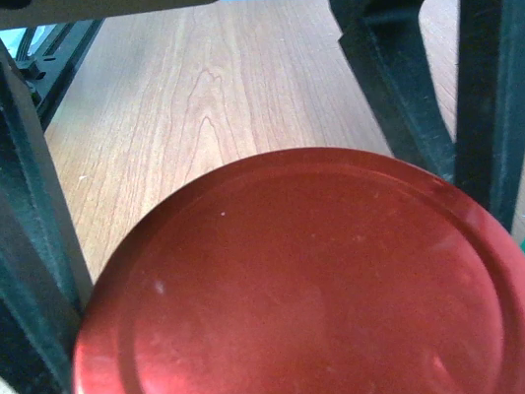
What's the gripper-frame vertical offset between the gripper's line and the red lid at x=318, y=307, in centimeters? up 4.0 cm
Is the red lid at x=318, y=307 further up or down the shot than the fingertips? up
